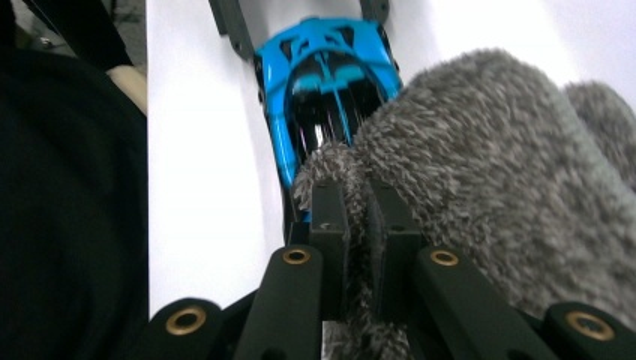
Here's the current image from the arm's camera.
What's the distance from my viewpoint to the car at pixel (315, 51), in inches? Approximately 6.2 inches.
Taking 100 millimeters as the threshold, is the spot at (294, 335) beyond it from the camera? No.
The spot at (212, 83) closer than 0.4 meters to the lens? Yes.
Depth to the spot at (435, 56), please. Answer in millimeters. Roughly 179 millimeters from the viewpoint.
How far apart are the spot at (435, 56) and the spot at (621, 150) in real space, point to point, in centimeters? They're about 10.3 centimeters apart.
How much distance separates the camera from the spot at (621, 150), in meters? I'd say 0.098 meters.
